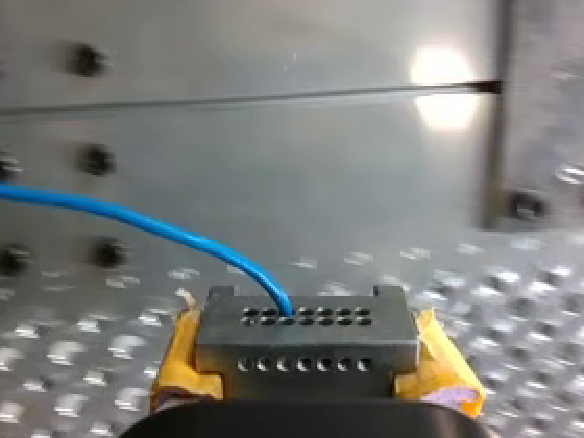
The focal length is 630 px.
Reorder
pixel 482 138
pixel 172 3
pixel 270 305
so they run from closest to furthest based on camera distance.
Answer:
1. pixel 270 305
2. pixel 172 3
3. pixel 482 138

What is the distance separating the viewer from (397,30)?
200 millimetres

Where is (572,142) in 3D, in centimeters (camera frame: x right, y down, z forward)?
(9.3, -2.5, 21.1)

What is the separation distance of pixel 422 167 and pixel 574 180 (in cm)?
5.2

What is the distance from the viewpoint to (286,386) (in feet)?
0.38

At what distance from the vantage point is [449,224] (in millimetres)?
217

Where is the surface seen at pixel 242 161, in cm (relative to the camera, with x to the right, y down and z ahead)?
(-1.6, -1.9, 20.4)

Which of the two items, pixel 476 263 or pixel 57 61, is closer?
pixel 57 61

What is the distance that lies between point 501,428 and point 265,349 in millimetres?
162

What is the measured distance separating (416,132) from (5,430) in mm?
173

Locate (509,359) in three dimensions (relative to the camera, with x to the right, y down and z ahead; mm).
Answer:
(81, 53, 232)

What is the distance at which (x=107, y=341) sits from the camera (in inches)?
8.38

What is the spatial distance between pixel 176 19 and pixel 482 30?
96 millimetres

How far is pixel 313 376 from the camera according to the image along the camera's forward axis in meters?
0.12

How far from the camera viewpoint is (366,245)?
0.707 ft

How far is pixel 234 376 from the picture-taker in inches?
4.56

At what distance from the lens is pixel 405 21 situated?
199 millimetres

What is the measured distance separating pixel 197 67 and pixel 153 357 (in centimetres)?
9.9

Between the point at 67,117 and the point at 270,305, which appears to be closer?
the point at 270,305

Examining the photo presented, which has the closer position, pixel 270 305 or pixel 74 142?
pixel 270 305

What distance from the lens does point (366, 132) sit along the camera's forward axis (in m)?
0.21

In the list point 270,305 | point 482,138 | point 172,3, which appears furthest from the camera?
point 482,138
